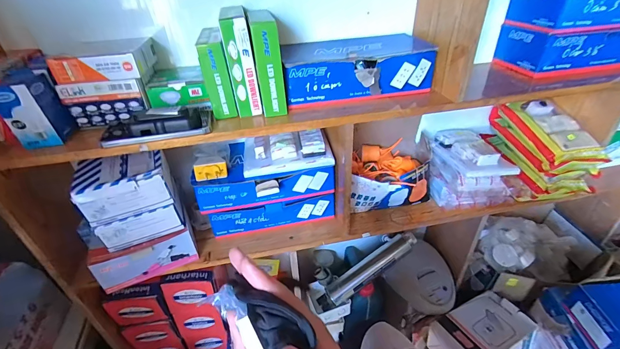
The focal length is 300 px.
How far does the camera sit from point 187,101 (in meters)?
0.551

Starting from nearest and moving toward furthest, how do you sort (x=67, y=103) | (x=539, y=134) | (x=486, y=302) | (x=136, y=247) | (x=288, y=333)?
(x=288, y=333) → (x=67, y=103) → (x=136, y=247) → (x=539, y=134) → (x=486, y=302)

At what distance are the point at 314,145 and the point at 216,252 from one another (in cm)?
32.2

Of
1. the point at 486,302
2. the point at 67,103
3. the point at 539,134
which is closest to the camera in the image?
the point at 67,103

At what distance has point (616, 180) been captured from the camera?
86.7 centimetres

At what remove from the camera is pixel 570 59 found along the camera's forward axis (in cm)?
63.3

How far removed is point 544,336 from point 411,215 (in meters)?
0.468

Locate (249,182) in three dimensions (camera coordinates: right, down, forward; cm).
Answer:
(-12.3, 1.6, 62.3)

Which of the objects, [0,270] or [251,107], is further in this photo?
[0,270]

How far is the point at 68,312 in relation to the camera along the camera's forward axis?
2.648ft

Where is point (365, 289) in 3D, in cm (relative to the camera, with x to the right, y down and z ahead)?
(16.5, 34.0, 90.1)

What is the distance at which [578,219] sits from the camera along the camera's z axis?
105.7cm

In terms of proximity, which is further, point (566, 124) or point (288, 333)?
point (566, 124)

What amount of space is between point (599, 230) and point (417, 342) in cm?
72.6

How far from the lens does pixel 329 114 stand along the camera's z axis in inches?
22.87

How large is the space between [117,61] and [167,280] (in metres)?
0.503

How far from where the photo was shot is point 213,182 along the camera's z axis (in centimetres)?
62.7

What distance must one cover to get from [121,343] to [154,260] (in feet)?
1.128

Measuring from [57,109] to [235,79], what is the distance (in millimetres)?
289

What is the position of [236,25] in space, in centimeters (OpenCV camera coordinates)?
(-11.2, -22.6, 46.1)

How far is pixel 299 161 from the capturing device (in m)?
0.626

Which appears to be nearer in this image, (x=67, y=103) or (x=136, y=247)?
(x=67, y=103)

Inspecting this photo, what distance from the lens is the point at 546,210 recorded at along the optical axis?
3.401 ft
